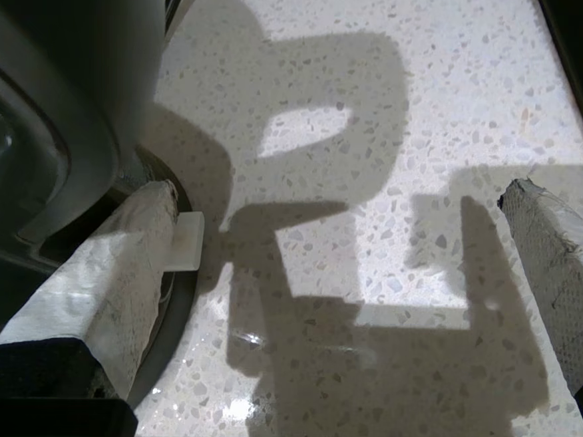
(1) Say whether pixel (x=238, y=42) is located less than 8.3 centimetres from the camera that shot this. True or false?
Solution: False
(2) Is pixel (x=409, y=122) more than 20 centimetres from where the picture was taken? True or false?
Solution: False
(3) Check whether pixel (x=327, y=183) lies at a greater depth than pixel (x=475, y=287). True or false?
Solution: True
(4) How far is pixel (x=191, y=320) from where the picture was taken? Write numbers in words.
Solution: Sixteen centimetres
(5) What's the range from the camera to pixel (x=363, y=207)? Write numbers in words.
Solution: Sixteen centimetres
